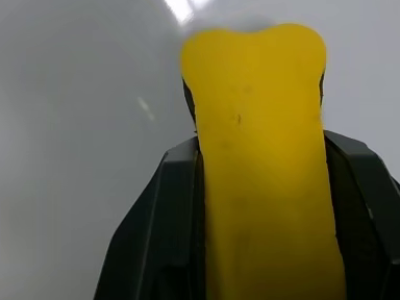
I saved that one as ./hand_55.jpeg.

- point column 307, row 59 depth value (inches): 4
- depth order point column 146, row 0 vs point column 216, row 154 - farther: point column 146, row 0
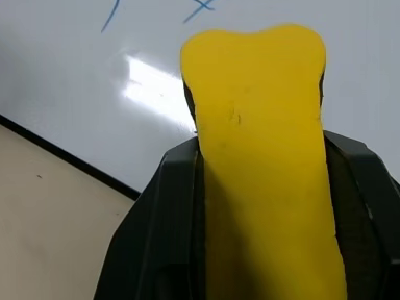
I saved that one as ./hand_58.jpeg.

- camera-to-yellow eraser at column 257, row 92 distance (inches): 4
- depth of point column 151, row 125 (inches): 9
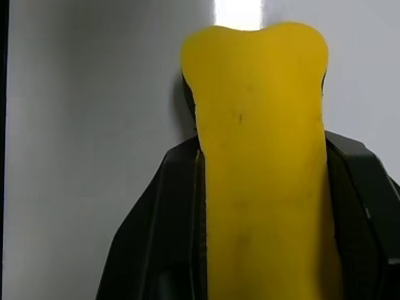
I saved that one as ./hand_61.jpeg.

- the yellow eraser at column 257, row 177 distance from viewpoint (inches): 3
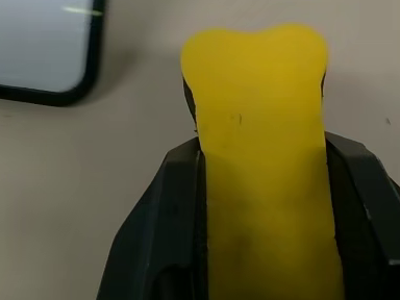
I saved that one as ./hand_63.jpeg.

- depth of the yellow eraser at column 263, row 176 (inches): 3
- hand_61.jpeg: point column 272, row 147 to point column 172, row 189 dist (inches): 1
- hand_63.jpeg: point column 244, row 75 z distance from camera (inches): 4
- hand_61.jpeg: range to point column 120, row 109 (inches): 5
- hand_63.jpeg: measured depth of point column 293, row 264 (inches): 3
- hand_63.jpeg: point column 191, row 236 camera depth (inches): 3
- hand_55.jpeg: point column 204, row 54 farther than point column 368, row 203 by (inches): 1
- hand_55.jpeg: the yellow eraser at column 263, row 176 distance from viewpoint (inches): 3
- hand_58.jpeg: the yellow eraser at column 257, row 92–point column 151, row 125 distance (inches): 5
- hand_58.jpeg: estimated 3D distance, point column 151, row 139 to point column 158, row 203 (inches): 6
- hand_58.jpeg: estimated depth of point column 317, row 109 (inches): 4
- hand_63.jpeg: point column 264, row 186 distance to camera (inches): 3
